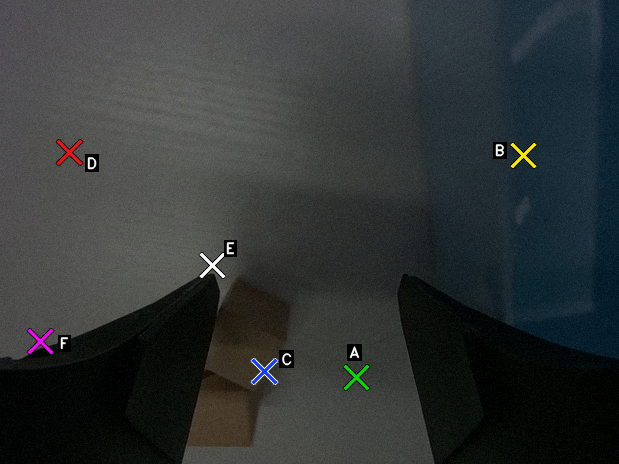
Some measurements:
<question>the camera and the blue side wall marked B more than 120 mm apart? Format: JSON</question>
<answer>{"estimate": true}</answer>
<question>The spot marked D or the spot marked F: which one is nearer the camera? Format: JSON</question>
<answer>{"estimate": "spot marked D"}</answer>
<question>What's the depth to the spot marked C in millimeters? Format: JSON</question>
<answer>{"estimate_mm": 157}</answer>
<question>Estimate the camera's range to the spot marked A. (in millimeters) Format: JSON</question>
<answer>{"estimate_mm": 192}</answer>
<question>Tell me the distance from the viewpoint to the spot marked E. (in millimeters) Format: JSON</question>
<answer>{"estimate_mm": 176}</answer>
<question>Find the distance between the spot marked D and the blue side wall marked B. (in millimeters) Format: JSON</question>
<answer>{"estimate_mm": 193}</answer>
